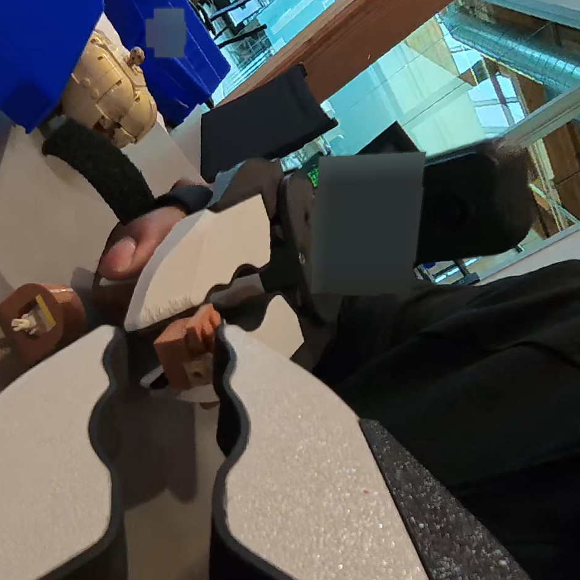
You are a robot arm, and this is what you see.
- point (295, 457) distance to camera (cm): 8.4
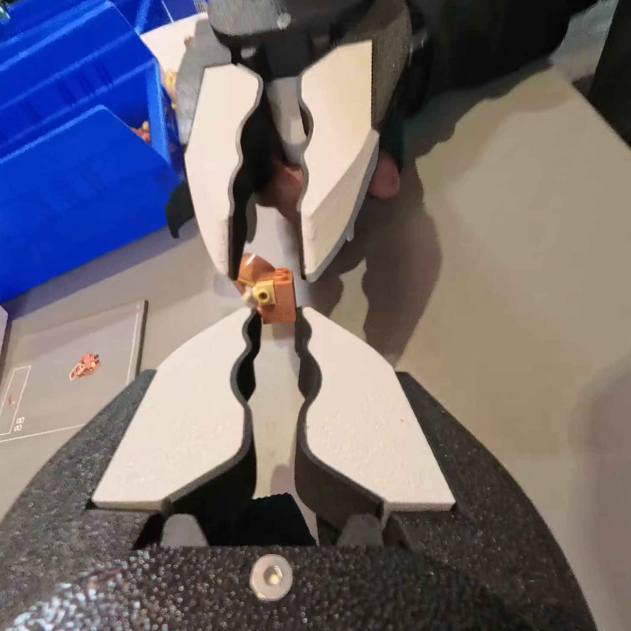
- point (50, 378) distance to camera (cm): 23.9
